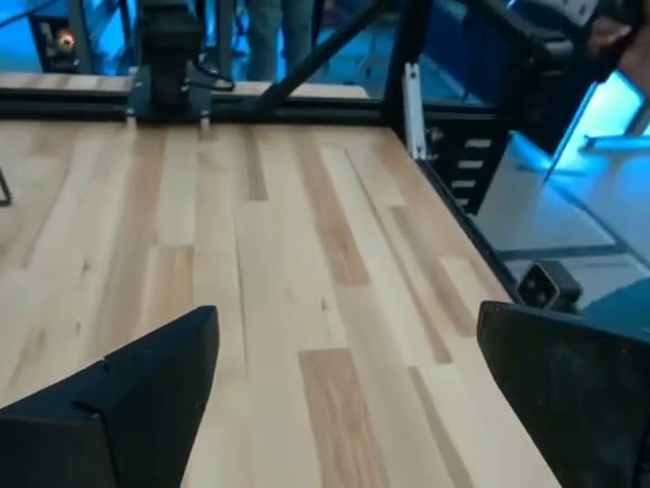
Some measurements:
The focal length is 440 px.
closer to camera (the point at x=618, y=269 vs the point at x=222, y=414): point at x=222, y=414
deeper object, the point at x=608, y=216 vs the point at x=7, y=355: point at x=608, y=216
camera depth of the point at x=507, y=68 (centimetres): 78
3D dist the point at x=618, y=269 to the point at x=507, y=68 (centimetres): 170
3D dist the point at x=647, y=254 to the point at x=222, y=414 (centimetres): 249
